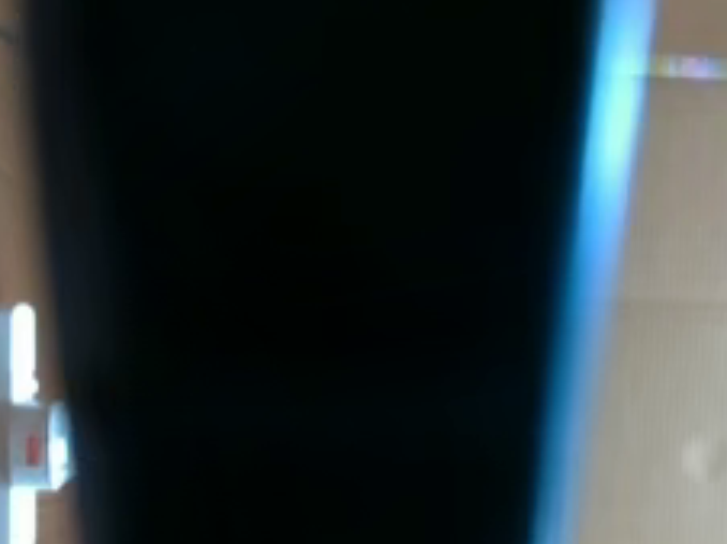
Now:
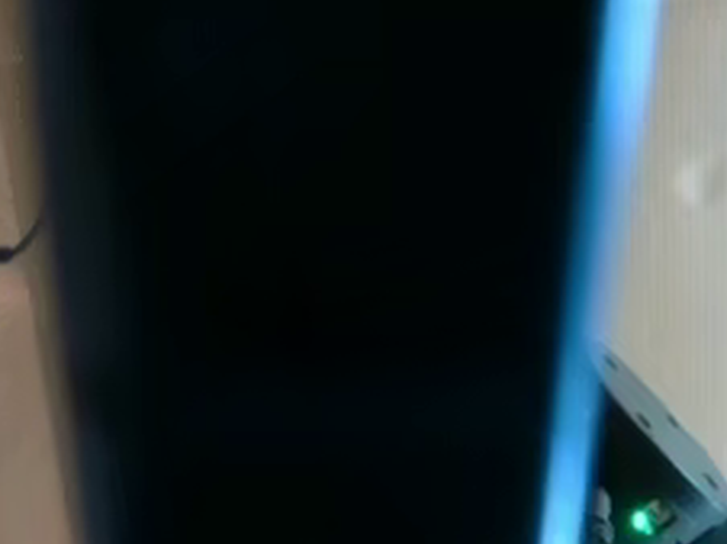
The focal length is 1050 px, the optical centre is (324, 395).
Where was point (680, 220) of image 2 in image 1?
[685, 491]
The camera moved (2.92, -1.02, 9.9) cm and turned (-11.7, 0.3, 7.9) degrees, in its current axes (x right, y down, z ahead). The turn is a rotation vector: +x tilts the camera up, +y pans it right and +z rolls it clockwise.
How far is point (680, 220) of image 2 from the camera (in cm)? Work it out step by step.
Same point in image 1: (685, 491)
Lens distortion: small
Without the rotation = (685, 491) rotated by (11.7, -0.3, -7.9) degrees = (676, 226)
Parallax in y = 226 - 220 = 6 px, too small to triangulate
Depth by eye: about 95.5 cm
